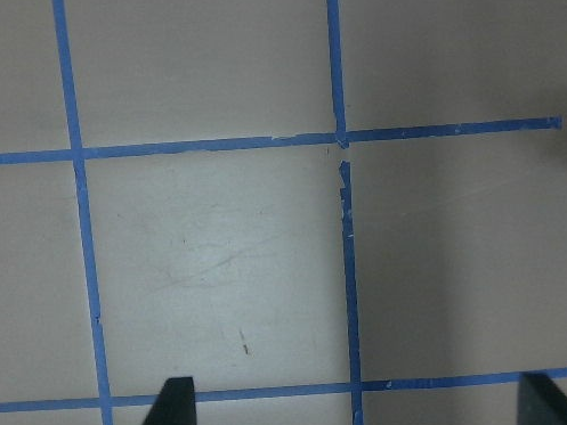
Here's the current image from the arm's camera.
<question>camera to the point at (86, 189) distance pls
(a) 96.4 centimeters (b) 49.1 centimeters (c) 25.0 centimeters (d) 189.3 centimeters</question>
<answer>(b) 49.1 centimeters</answer>
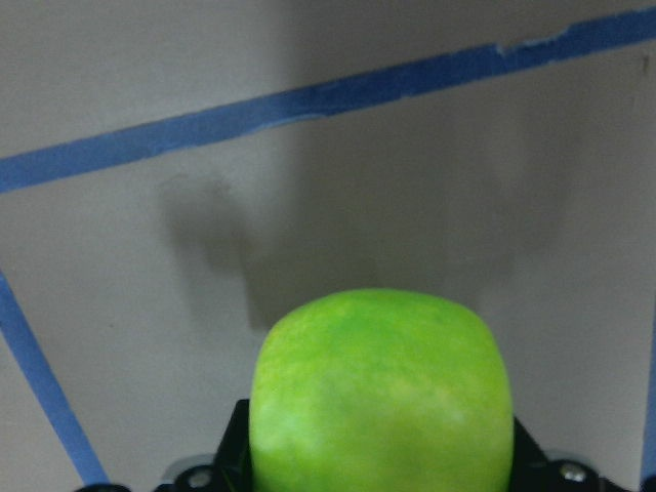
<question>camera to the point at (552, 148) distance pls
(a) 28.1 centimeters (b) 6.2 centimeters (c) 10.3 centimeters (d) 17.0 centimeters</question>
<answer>(d) 17.0 centimeters</answer>
